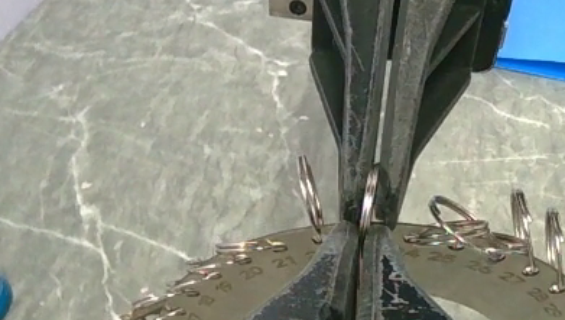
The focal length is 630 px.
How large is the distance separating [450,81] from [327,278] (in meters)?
0.105

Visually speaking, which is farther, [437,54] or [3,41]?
[3,41]

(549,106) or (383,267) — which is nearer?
(383,267)

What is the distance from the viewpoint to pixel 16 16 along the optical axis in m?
0.834

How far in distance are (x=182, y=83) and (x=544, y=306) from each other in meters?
0.517

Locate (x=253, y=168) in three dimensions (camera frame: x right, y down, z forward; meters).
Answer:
(-0.020, 0.007, 0.508)

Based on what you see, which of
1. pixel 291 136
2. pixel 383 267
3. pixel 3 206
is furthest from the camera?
pixel 3 206

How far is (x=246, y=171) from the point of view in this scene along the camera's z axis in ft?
1.662

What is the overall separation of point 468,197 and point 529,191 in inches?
1.64

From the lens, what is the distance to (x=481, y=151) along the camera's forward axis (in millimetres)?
448

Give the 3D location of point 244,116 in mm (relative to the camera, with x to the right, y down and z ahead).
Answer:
(-30, -38, 561)

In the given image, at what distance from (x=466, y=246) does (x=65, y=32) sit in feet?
2.315

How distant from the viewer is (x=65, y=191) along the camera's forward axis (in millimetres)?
553

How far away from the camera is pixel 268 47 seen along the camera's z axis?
63.4 centimetres

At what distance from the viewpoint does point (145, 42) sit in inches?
27.97

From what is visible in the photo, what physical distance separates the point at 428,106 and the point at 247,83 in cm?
43.0

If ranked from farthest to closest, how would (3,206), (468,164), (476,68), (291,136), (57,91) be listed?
(57,91)
(3,206)
(291,136)
(468,164)
(476,68)

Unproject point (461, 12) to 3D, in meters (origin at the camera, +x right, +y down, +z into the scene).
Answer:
(0.053, -0.043, 0.177)

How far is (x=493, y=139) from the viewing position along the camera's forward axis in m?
0.453

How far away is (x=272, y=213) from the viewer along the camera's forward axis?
0.466 m

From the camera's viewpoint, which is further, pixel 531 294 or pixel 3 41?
pixel 3 41

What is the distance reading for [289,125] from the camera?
0.534 metres

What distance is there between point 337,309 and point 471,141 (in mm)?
392
